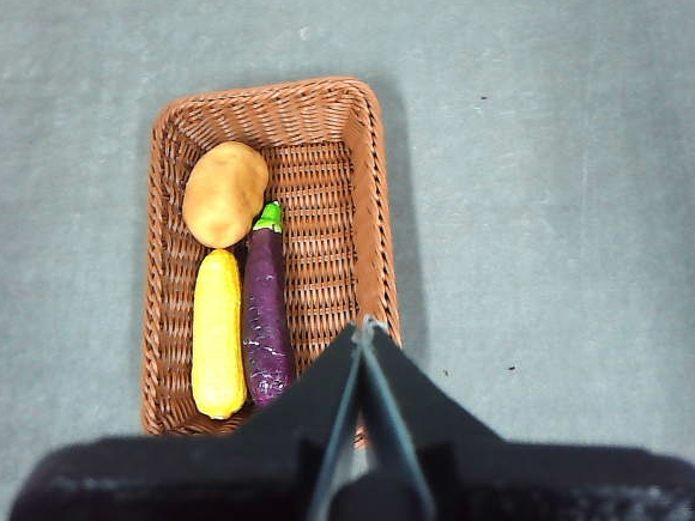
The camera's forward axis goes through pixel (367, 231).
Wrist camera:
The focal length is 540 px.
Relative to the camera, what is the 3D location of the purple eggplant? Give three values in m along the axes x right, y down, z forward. (-0.080, 0.063, 0.421)
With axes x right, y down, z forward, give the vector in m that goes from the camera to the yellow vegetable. (-0.116, 0.078, 0.419)
